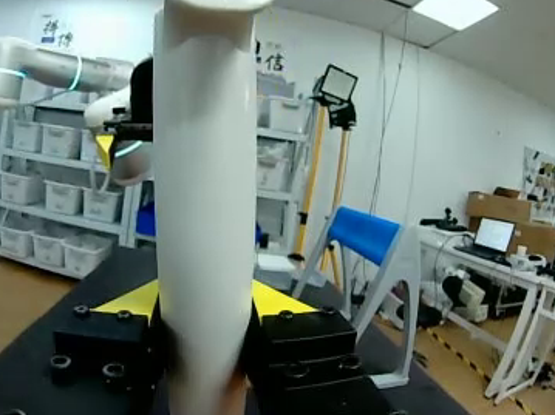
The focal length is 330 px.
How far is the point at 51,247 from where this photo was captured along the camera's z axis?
1.962 metres

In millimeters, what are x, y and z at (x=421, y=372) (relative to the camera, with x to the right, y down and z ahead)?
(280, 308, 509)

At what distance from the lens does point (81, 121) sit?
233.3cm

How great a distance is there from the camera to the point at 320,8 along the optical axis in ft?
8.410

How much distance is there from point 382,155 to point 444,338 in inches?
69.00

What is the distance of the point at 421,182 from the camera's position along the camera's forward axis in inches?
121.58

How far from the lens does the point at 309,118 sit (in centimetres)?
227.9

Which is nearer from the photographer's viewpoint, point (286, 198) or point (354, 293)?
point (286, 198)

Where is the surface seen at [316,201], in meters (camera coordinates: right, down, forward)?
(0.339, -0.050, 2.846)

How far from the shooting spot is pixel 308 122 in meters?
2.289

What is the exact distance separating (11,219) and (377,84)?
3.569 metres

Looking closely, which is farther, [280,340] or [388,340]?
[388,340]

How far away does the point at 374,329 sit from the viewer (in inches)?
27.72

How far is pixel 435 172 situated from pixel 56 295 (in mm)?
3529

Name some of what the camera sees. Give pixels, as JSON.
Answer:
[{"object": "pipette", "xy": [204, 188]}]

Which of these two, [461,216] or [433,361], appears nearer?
[433,361]

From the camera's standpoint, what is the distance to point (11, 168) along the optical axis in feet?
7.270

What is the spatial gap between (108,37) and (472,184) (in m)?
4.050
